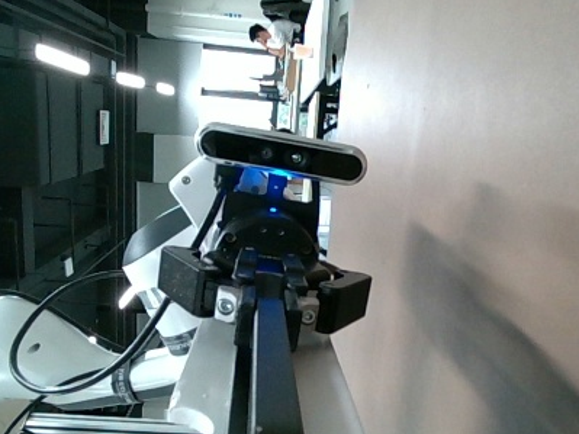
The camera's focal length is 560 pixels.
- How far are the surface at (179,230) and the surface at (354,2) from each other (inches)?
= 36.1
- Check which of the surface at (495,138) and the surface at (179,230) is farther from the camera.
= surface at (179,230)
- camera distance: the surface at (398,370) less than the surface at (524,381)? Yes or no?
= No
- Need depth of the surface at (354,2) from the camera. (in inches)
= 49.4
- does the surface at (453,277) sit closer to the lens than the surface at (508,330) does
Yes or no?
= No
